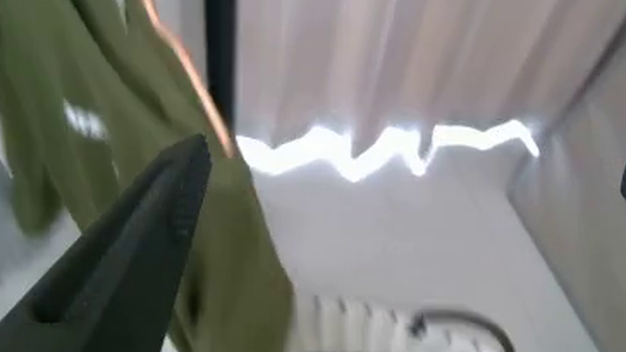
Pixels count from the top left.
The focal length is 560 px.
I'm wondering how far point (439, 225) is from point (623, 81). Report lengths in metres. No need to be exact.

~0.6 meters.

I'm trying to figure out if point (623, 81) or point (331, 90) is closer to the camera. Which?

Point (623, 81).

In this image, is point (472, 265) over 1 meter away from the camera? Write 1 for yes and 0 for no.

1

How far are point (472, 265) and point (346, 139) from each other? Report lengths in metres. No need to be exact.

~0.5 meters.

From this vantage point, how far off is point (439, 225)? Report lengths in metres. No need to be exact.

~1.4 meters.

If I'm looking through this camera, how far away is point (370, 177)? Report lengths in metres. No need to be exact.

~1.5 meters.

